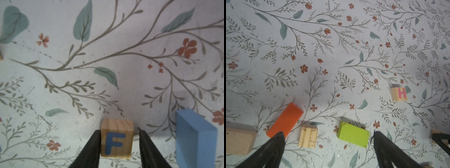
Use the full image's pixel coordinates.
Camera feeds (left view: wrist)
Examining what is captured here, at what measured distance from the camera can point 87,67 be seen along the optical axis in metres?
0.09

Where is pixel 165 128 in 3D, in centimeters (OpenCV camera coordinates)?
(5.6, 4.4, 9.6)

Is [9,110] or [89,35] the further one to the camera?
[9,110]

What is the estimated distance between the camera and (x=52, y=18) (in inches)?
3.21

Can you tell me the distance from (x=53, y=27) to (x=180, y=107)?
135 millimetres

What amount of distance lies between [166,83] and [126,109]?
44 mm

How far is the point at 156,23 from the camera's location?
7.4cm

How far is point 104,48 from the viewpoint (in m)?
0.08

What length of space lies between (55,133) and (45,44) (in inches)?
3.35

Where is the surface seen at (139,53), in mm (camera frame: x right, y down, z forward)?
(24, -25, 81)

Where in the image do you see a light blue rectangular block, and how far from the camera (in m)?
(195, 138), 0.068 m

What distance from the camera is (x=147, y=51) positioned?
0.262ft

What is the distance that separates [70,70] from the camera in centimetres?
9.1

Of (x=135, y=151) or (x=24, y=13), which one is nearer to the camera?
(x=24, y=13)

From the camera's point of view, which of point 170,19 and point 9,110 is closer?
point 170,19

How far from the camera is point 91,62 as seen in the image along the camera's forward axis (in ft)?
0.28

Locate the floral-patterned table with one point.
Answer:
(132,43)

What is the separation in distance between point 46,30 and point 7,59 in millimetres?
45

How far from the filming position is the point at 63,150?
0.11 m
